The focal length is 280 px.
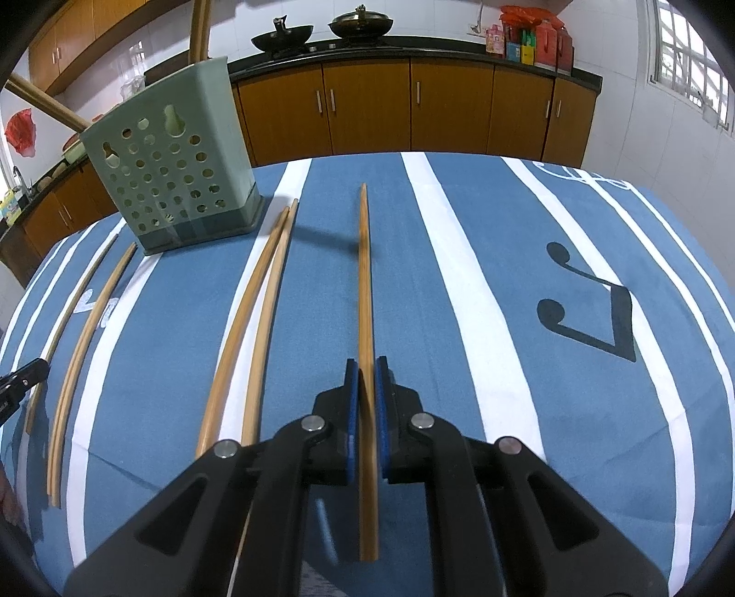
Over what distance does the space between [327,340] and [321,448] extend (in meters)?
0.08

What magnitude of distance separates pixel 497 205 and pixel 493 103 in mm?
1307

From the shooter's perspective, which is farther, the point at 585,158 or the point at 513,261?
the point at 585,158

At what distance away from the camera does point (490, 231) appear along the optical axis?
20.0cm

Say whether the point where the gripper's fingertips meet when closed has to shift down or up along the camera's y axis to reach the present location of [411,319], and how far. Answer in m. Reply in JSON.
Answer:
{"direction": "up", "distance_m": 0.026}

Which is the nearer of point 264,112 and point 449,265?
point 449,265

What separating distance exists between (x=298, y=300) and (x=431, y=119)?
1328 mm

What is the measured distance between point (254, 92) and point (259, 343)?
1290 millimetres

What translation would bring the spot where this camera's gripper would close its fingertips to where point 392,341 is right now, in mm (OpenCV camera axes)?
(12, -15, 14)

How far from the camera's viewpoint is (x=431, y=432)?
70 millimetres

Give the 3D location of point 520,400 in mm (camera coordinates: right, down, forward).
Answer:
(75, 49, 116)

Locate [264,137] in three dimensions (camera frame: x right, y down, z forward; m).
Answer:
(-0.475, -0.756, 1.104)

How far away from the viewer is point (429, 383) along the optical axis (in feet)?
0.42

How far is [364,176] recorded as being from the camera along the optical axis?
0.26 metres

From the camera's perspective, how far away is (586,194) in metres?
0.25

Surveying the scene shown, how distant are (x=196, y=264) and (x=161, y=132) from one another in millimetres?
110

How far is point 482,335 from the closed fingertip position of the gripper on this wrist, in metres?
0.06

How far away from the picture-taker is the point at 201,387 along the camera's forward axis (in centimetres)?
12.9

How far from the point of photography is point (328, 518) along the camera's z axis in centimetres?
8.9

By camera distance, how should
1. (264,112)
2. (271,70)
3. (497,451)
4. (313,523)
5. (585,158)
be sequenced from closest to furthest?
(497,451)
(313,523)
(271,70)
(264,112)
(585,158)

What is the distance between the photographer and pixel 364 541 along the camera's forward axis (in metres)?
0.08

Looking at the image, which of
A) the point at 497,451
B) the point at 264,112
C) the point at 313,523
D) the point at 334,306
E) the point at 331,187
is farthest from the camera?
the point at 264,112

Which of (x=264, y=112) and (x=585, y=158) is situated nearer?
(x=264, y=112)

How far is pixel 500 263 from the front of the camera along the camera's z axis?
0.578 ft

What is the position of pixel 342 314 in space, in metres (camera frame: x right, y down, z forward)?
(-0.013, 0.008, 0.156)

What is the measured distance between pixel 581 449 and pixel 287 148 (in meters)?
1.42

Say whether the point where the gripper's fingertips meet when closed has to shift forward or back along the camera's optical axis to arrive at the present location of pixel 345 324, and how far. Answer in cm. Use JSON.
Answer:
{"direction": "forward", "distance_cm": 2.3}
